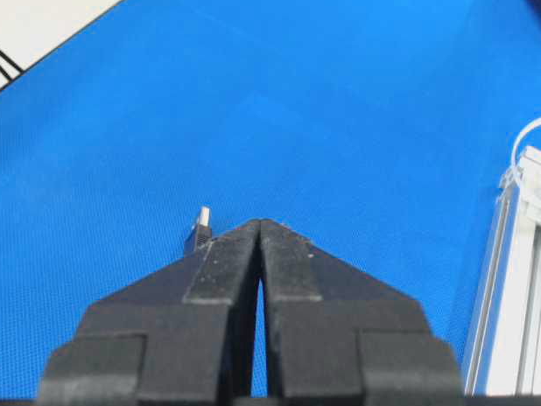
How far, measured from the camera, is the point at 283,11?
414mm

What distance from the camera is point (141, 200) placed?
27.7 centimetres

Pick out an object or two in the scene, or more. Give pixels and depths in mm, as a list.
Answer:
- plug (200, 229): 259 mm
- frame rail (513, 290): 262 mm

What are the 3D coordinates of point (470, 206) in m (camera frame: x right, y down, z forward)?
(0.115, 0.002, 0.329)

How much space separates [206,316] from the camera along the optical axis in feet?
0.261

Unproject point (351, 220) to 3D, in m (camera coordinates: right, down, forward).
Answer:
(0.043, 0.009, 0.301)

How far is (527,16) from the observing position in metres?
0.498

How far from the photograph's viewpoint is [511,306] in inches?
10.13

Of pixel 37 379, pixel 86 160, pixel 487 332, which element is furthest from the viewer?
pixel 86 160

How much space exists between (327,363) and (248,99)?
0.285 meters

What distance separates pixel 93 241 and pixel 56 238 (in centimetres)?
1.6

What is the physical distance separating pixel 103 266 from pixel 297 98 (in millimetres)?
167

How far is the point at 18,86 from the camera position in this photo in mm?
307

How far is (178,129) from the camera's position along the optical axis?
314mm

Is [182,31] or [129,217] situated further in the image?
[182,31]

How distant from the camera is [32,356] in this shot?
21.8cm

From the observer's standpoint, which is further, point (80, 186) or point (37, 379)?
point (80, 186)

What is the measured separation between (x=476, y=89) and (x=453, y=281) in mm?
176
